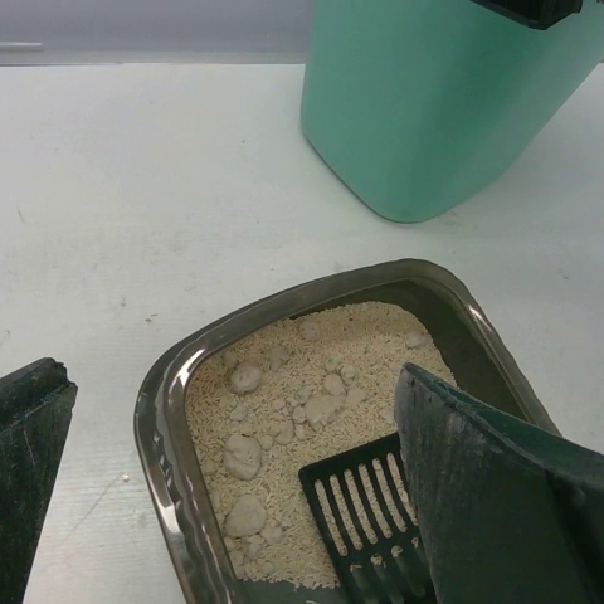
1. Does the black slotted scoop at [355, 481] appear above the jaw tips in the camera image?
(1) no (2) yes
(1) no
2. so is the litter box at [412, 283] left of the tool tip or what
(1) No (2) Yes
(1) No
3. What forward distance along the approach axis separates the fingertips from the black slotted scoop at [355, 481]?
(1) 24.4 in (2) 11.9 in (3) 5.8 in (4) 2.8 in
(4) 2.8 in
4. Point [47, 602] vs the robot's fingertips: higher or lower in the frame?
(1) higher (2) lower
(2) lower
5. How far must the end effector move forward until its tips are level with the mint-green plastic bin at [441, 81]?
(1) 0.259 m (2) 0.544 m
(1) 0.259 m
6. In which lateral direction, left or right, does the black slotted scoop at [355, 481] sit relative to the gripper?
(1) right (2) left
(1) right
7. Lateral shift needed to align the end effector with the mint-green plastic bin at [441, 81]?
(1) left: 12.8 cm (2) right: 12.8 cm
(2) right: 12.8 cm
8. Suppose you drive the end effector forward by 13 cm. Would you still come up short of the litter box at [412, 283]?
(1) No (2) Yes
(2) Yes
